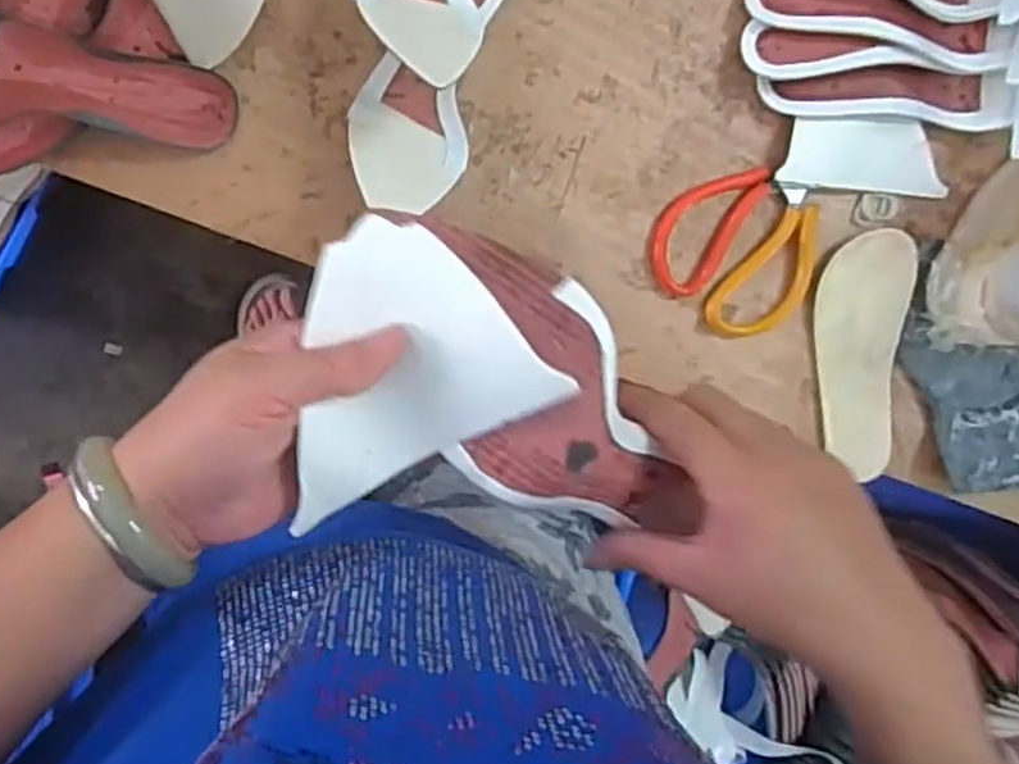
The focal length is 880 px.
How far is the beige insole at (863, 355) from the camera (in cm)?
64.1
